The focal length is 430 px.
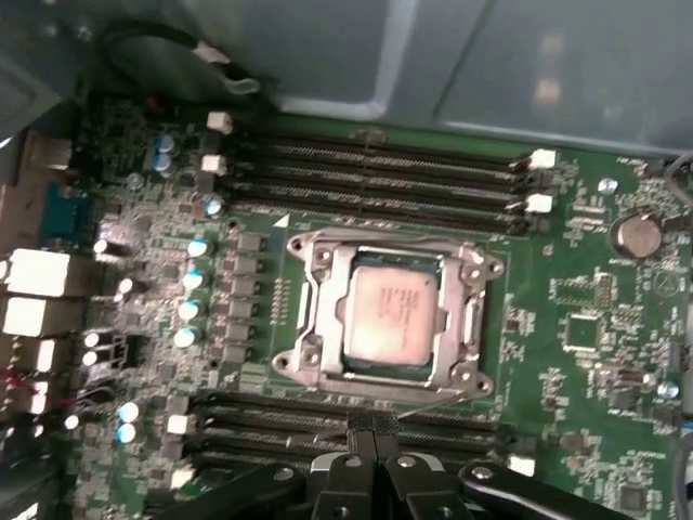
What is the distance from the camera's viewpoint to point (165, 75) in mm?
186

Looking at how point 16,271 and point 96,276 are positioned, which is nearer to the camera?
point 16,271

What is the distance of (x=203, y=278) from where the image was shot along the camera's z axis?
19.6cm

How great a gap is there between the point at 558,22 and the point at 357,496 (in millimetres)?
140

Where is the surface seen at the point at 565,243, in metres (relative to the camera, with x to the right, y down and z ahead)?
(0.106, -0.011, 0.206)

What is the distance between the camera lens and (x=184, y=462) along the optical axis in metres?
0.183

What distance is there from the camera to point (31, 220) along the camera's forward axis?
18.4 centimetres

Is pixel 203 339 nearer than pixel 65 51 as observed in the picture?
No

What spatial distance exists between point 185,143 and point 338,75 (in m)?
0.083

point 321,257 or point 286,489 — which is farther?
point 321,257

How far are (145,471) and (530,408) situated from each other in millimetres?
181

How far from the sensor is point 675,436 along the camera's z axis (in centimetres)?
19.9

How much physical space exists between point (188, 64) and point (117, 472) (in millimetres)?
185

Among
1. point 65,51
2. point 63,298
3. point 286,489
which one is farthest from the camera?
point 63,298

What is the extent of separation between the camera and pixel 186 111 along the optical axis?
20.9 centimetres

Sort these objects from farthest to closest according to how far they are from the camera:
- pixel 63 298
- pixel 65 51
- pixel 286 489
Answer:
pixel 63 298 > pixel 65 51 > pixel 286 489

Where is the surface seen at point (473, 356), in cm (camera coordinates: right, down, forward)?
(5.8, 4.2, 19.5)

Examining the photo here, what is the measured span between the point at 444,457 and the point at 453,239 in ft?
0.326

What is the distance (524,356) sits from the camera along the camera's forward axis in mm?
201

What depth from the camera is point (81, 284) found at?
0.187 metres

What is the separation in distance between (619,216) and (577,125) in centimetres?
5.2

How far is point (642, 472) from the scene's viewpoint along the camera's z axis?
0.650ft

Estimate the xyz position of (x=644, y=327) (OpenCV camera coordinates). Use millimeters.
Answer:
(143, 30, 203)
